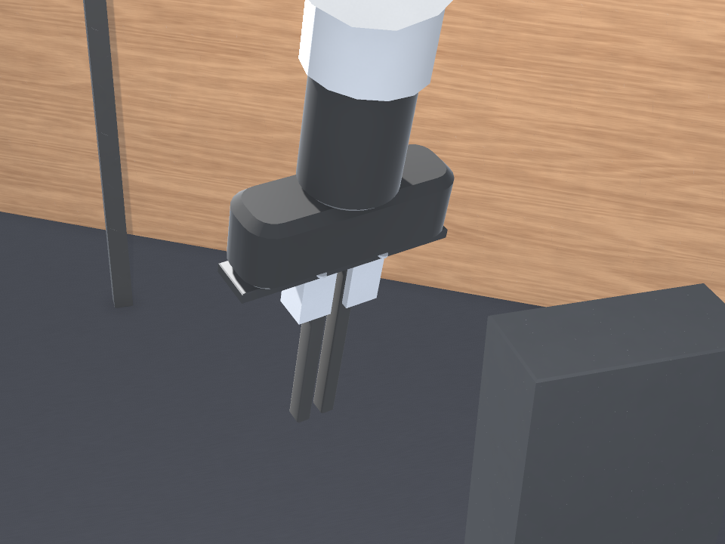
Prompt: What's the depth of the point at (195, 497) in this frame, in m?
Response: 2.46

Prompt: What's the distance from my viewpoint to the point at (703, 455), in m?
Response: 2.02

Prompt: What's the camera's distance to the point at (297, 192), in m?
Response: 0.50

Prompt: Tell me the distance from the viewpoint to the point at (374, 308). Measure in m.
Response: 3.12

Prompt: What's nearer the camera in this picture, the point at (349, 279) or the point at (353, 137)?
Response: point at (353, 137)

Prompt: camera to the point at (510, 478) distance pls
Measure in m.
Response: 1.96

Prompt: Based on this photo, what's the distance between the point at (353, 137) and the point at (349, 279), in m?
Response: 0.10

